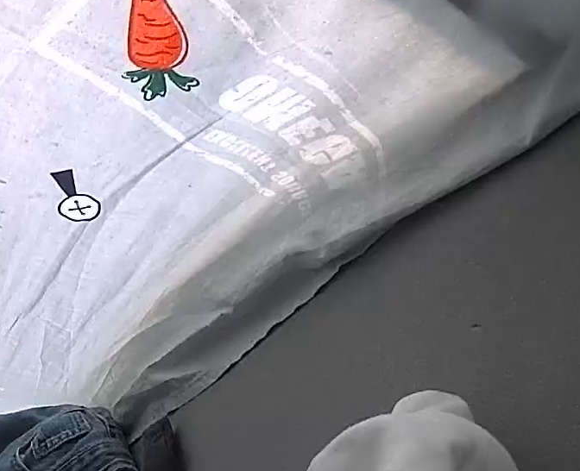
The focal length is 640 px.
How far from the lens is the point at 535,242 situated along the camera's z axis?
0.782 feet

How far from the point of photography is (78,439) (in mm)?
555

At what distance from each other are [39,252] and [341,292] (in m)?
0.213

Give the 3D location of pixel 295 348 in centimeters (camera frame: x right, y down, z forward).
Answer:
(0.3, 6.5, 36.9)

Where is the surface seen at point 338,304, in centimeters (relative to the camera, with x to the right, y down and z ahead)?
(2.6, 3.7, 34.5)

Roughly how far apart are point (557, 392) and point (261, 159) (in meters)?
0.199

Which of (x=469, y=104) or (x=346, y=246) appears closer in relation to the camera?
(x=469, y=104)

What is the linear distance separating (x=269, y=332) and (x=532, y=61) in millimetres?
233

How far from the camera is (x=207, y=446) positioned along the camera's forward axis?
0.433 m

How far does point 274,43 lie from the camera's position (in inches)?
10.64

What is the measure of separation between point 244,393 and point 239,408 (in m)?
0.010

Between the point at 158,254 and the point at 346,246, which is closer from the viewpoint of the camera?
the point at 346,246

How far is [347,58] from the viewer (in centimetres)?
27.4

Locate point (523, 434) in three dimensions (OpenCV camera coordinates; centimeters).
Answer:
(8.2, 6.9, 20.7)

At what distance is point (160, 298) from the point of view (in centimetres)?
47.7

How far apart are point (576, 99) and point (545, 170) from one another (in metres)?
0.033

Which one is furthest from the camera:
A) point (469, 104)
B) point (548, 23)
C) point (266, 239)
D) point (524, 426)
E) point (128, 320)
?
point (128, 320)

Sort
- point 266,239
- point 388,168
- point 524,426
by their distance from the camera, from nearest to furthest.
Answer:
point 524,426
point 388,168
point 266,239

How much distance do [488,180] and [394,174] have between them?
54 millimetres

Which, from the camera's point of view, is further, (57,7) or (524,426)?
(57,7)

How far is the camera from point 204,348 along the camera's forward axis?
464 millimetres

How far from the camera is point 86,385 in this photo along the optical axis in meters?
0.602

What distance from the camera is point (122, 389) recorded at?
0.570m
